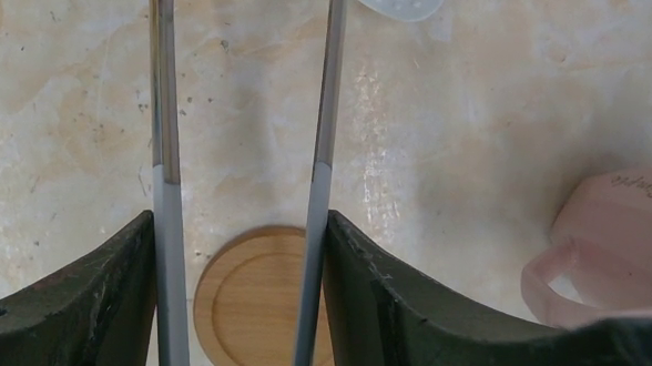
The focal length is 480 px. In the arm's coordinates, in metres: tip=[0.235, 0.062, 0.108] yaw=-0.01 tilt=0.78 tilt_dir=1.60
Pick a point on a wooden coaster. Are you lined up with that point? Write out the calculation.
Wooden coaster: pixel (250, 282)
Where the gripper would land, going straight down: (253, 174)
Gap right in the picture ≈ -0.001 m
Gap up in the picture ≈ -0.056 m
Picture right, in the arm's axes = (cos(yaw), sin(yaw)) = (cos(-0.01), sin(-0.01)) = (1.000, -0.010)
Picture up, in the arm's axes = (-sin(yaw), cos(yaw)) = (0.010, 1.000)
Move = gap right · picture right + gap up · picture up = -0.001 · (1.000, -0.010) + (-0.056) · (0.010, 1.000) = (-0.002, -0.056) m
Goal = tip + move = (0.235, 0.062) + (-0.002, -0.056) = (0.233, 0.006) m
Distance to move = √((-0.002)² + (-0.056)²) = 0.056 m
Lined up (within 0.02 m)? 0.056 ≥ 0.02, so no
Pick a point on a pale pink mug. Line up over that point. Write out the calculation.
Pale pink mug: pixel (638, 229)
Where the gripper would land, going straight down: (253, 174)
Gap right in the picture ≈ 0.149 m
Gap up in the picture ≈ -0.012 m
Picture right, in the arm's axes = (cos(yaw), sin(yaw)) = (cos(-0.01), sin(-0.01)) = (1.000, -0.010)
Picture up, in the arm's axes = (-sin(yaw), cos(yaw)) = (0.010, 1.000)
Move = gap right · picture right + gap up · picture up = 0.149 · (1.000, -0.010) + (-0.012) · (0.010, 1.000) = (0.149, -0.013) m
Goal = tip + move = (0.235, 0.062) + (0.149, -0.013) = (0.384, 0.049) m
Distance to move = √(0.149² + (-0.013)²) = 0.150 m
Lined up already (within 0.02 m)? 0.150 ≥ 0.02, so no
